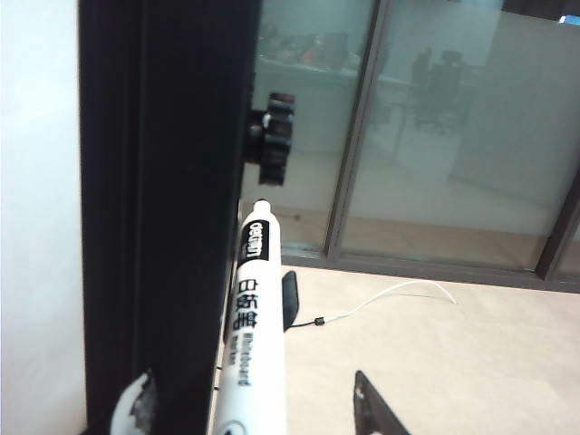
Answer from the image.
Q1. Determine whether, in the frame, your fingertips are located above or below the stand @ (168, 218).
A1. Below.

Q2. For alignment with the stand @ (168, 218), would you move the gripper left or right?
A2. left

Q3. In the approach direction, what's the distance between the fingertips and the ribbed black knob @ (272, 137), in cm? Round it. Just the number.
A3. 2

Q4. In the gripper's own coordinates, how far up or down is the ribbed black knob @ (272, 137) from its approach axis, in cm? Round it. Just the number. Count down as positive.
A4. -5

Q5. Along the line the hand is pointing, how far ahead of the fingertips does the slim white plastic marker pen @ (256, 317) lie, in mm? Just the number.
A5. 11

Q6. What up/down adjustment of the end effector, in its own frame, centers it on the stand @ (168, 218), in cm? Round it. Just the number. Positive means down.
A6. -3

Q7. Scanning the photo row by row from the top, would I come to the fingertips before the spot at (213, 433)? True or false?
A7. True.

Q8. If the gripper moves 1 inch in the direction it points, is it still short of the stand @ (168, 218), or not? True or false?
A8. False.

